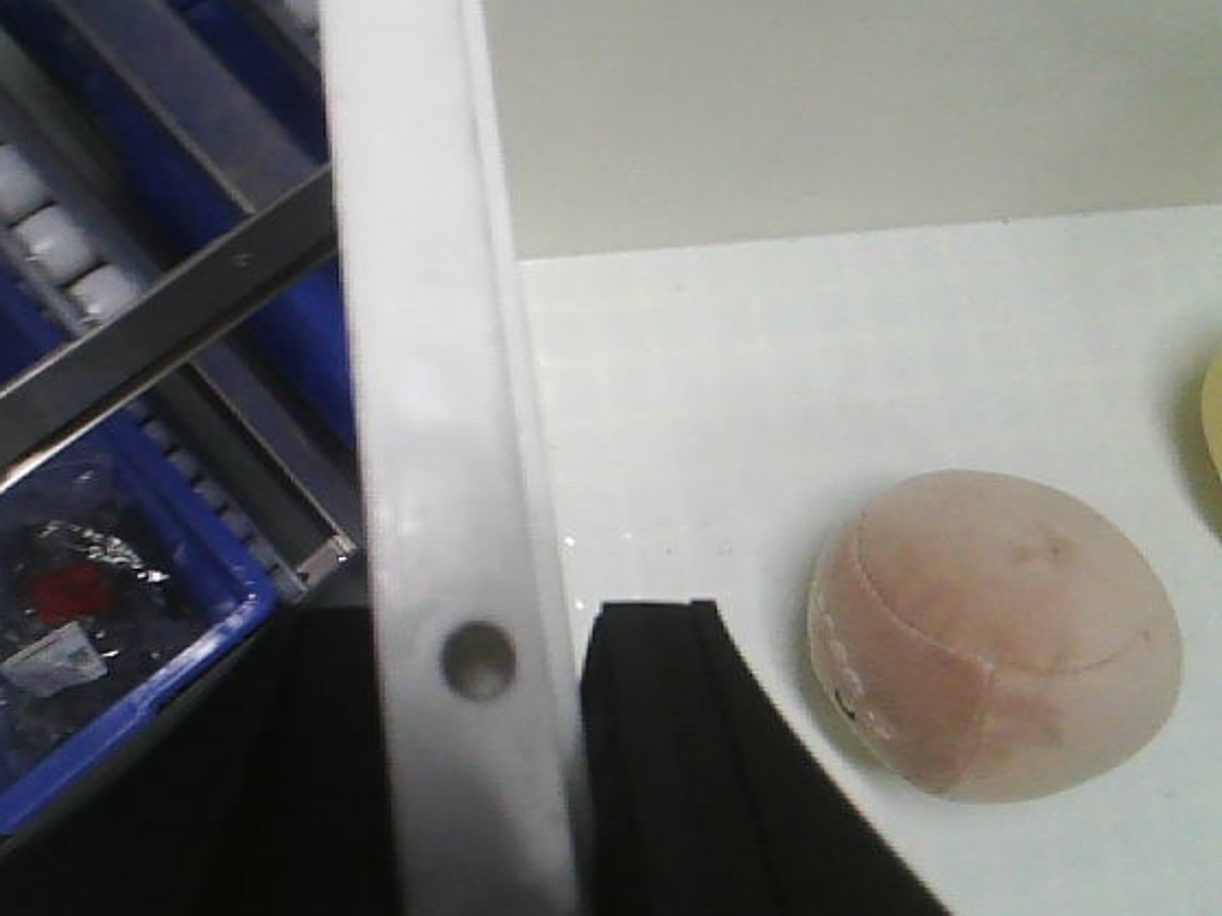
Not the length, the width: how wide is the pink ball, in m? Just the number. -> 0.080
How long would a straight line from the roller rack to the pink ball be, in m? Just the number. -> 0.439
